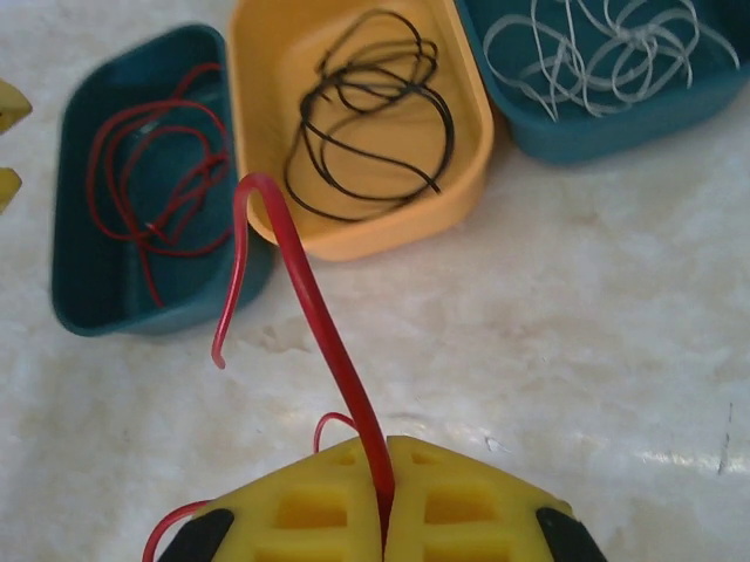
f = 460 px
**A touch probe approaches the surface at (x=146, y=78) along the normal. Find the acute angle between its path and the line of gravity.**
85 deg

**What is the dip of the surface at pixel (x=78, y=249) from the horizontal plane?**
83 deg

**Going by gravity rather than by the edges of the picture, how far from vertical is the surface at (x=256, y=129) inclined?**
7 deg

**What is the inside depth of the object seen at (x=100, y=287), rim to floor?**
6cm

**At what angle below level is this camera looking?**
65 deg

